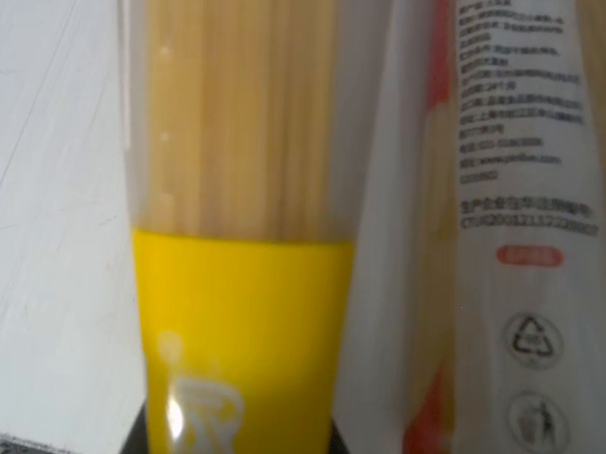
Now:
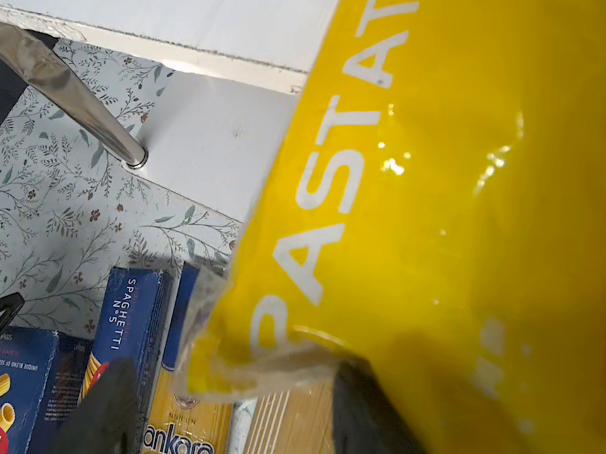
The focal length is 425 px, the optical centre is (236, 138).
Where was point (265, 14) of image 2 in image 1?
[40, 367]
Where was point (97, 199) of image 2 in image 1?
out of view
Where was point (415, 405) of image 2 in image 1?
moved
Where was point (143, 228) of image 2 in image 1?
hidden
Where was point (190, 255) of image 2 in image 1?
hidden
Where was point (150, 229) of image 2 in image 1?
hidden
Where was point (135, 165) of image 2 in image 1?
out of view
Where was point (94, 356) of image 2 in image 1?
out of view
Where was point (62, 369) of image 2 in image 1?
out of view
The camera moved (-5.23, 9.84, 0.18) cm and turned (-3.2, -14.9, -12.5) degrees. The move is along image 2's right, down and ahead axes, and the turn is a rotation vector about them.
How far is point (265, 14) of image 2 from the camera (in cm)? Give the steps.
Match in image 1: (40, 367)
Lens distortion: small, but non-square pixels can throw off triangulation
Depth ≈ 16.3 cm
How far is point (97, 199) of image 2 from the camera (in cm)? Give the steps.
Match in image 1: out of view, so can't triangulate
Depth ≈ 59.4 cm
